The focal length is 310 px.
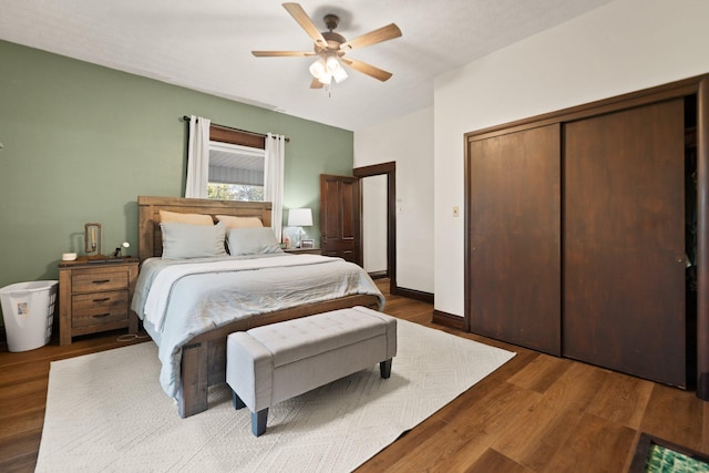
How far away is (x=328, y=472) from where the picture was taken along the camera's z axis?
1.44 meters

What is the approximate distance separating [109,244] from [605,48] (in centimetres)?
513

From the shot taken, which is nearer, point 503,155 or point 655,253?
point 655,253

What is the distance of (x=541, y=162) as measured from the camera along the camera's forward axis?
282cm

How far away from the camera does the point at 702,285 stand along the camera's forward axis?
2.06m

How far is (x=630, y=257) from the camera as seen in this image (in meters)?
2.38

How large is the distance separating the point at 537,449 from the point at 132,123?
187 inches

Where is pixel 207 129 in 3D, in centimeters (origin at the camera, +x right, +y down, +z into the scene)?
(-192, -140, 406)

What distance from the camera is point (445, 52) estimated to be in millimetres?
3111

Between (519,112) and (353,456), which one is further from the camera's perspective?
(519,112)

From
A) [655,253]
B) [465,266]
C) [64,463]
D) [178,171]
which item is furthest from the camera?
[178,171]

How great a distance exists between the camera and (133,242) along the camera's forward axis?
3.68 meters

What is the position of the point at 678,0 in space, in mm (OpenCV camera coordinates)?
(2242, -1633, 2152)

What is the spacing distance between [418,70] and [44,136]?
3986mm

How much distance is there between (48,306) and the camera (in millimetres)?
2916

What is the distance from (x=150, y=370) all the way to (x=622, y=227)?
3865 mm

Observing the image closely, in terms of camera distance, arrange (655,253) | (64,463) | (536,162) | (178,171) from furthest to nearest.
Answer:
(178,171) → (536,162) → (655,253) → (64,463)

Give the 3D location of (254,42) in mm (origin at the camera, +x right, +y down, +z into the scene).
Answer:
(-951, -1839, 2951)

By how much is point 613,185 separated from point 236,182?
4.27 metres

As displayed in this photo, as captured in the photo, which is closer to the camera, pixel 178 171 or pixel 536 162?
pixel 536 162

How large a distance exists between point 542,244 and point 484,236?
541 mm

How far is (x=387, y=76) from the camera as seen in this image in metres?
2.90

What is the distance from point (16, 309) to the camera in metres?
2.74
